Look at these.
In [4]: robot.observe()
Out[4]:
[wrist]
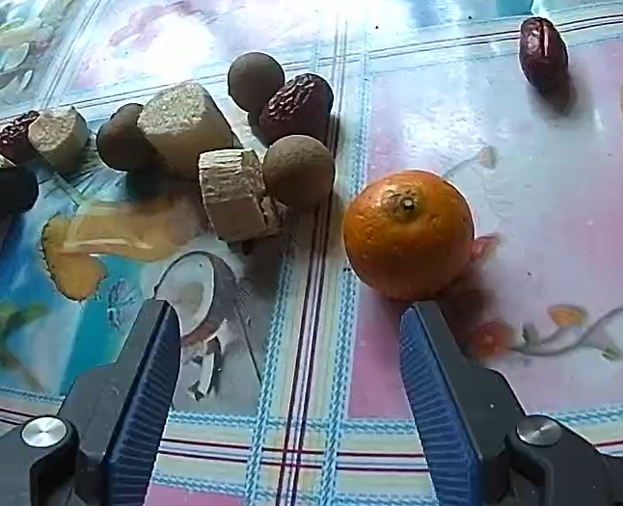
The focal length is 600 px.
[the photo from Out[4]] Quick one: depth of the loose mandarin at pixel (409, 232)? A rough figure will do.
14cm
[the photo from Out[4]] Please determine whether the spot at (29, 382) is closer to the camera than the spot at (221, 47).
Yes
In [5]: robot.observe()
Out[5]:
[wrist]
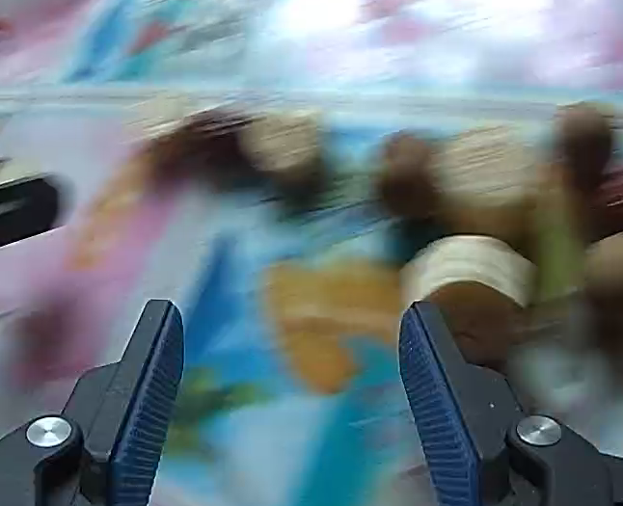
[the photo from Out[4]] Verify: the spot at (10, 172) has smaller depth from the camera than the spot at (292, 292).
No
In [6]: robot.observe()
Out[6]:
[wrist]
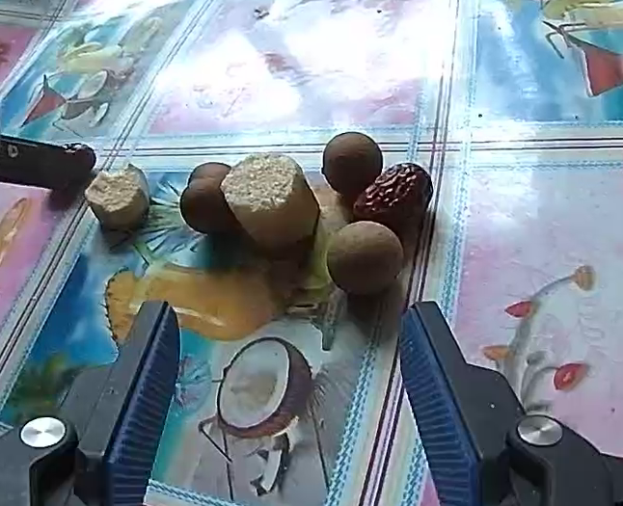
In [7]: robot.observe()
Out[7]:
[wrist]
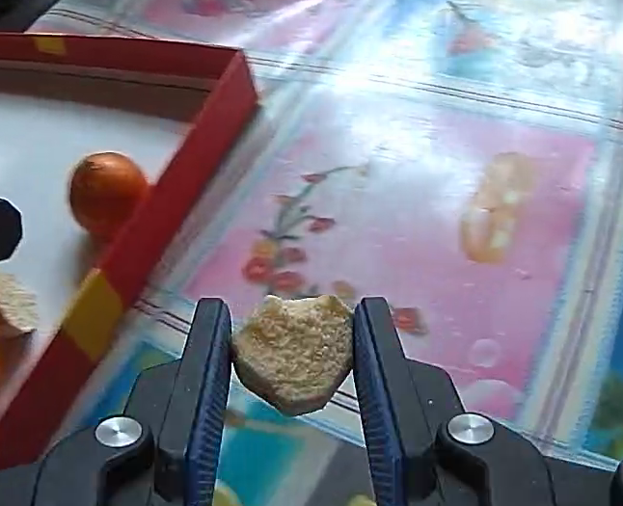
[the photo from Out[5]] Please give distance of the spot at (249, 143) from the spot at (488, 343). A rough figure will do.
11cm
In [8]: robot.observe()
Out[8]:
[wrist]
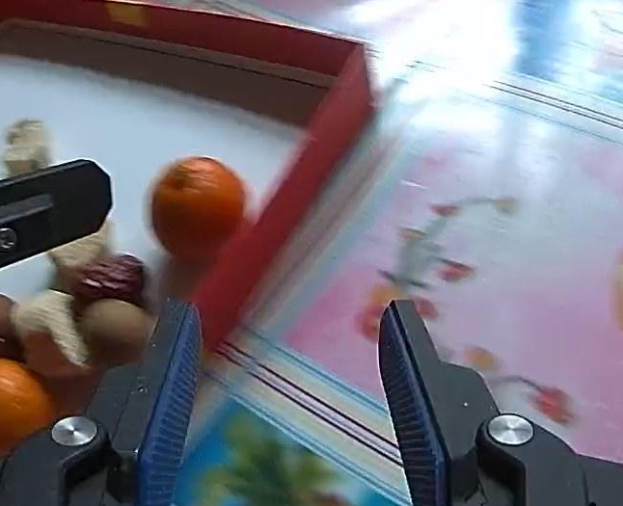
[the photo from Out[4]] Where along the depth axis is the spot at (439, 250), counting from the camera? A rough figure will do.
14cm
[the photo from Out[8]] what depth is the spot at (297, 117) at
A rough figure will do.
24cm
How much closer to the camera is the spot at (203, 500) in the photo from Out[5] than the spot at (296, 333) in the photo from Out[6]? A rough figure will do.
3cm
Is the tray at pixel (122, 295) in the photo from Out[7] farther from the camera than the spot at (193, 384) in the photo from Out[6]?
Yes
